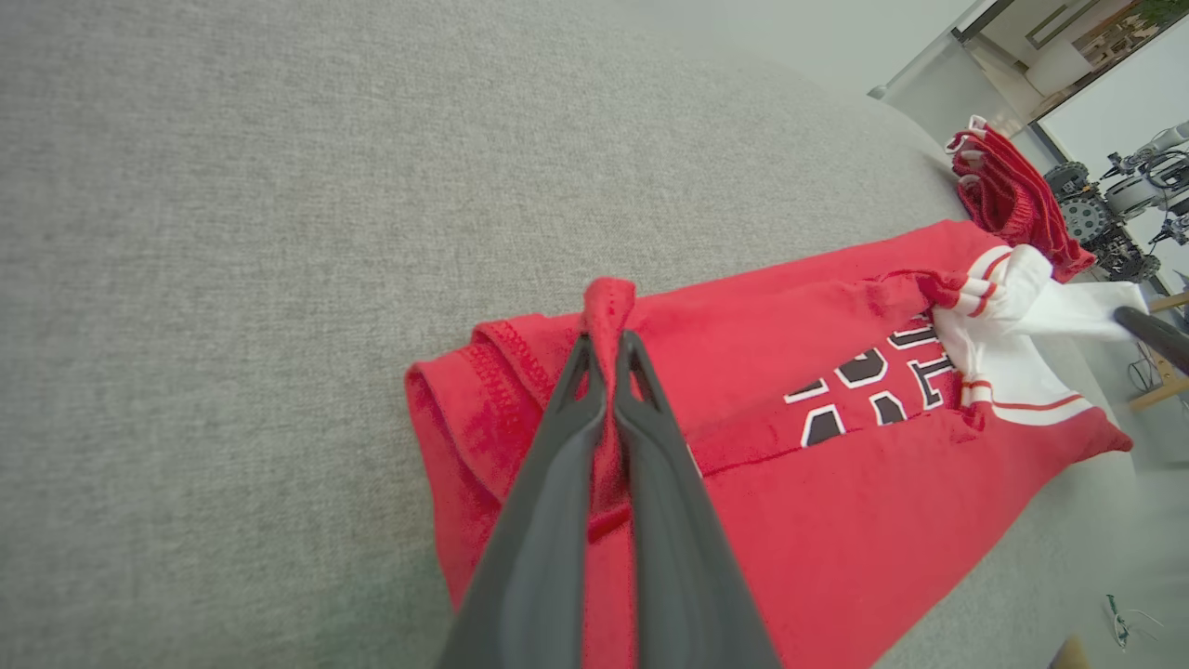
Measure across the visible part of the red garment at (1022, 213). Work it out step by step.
Physical span ≈ 16.0 cm
Edge pixels: (954, 139), (1077, 273)
Apparent span = √((1077 − 954)² + (273 − 139)²) = 182 px
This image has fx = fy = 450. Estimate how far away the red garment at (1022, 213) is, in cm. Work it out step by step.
Depth = focal length × physical span / apparent span = 450 × 16.0 / 182 = 39.6 cm
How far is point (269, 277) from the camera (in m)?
0.12
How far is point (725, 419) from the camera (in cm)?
15.6
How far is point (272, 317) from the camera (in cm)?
12.0
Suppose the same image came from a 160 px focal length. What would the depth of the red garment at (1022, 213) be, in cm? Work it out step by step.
Depth = focal length × physical span / apparent span = 160 × 16.0 / 182 = 14.1 cm
